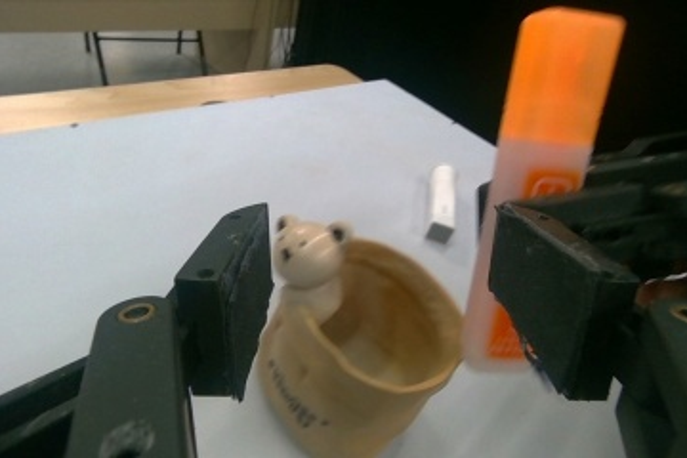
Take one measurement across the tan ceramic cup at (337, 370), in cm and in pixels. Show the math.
Real size ≈ 9.2 cm
Endpoints: (283, 421), (434, 281)
Apparent size = √((434 − 283)² + (421 − 281)²) = 206 px
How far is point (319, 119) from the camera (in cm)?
45.0
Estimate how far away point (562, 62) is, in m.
0.12
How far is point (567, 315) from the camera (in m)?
0.06
